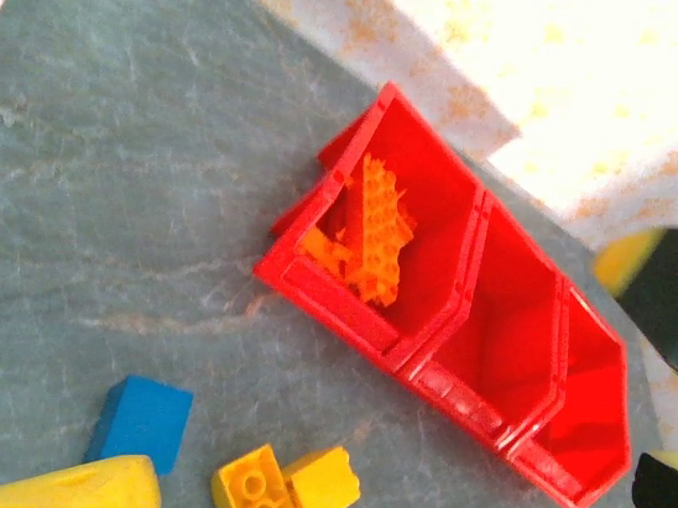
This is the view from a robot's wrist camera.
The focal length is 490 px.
Question: distance camera the blue brick at (x=142, y=419)
Answer: 22.0 centimetres

Question: How far is the small yellow block at (x=322, y=481) from the fingertips, broken down into sideways, up-down and forward-back?
Answer: 3.9 centimetres to the left; 13.9 centimetres down; 13.0 centimetres forward

Question: Which way to the blue brick at (x=142, y=419) from the tool tip, left or right?
Answer: Left

